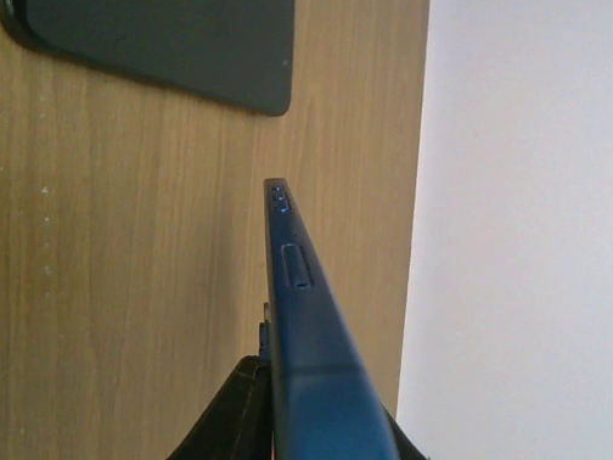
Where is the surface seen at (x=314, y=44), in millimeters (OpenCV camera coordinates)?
(5, -114, 289)

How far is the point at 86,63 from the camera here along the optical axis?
15.4 centimetres

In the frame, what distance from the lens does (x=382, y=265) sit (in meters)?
0.43

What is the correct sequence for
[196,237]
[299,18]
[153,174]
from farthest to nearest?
1. [299,18]
2. [196,237]
3. [153,174]

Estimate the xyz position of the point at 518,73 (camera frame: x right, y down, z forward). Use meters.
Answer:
(0.213, -0.157, 0.477)

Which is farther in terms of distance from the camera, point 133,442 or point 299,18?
point 299,18

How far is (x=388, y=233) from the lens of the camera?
0.43 metres

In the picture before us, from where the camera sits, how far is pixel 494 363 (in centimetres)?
49.5

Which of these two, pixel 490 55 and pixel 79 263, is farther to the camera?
pixel 490 55

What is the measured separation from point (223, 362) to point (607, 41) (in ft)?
1.47

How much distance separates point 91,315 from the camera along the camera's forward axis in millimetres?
170

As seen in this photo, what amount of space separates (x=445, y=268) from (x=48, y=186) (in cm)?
43.8

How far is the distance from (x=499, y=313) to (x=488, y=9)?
0.31m

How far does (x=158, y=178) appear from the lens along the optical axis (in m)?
0.19

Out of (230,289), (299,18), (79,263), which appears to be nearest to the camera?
(79,263)

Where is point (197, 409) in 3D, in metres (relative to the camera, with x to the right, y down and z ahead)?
(-0.052, 0.085, 0.226)

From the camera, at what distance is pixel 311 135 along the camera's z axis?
0.972 ft

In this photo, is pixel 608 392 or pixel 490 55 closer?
pixel 608 392

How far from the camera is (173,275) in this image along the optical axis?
204 millimetres

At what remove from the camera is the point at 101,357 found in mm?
175

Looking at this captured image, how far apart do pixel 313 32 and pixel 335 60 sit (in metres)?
0.03

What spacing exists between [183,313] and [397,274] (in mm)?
289

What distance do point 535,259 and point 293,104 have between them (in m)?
0.32
